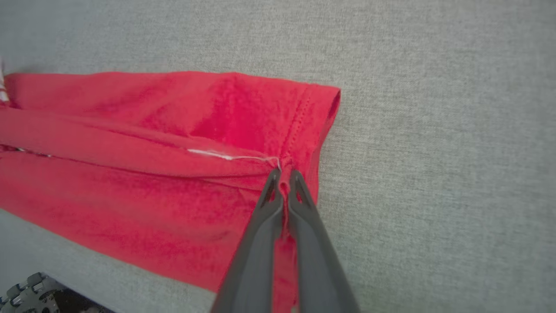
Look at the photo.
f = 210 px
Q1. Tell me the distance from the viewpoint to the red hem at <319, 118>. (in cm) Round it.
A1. 11cm

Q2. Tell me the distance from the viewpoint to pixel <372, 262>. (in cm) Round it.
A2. 11cm

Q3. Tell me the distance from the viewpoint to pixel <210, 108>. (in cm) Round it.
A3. 13cm

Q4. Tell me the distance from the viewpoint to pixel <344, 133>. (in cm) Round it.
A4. 12cm

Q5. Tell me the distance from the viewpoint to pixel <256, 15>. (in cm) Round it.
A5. 16cm

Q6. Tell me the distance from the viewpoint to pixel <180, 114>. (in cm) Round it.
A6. 13cm

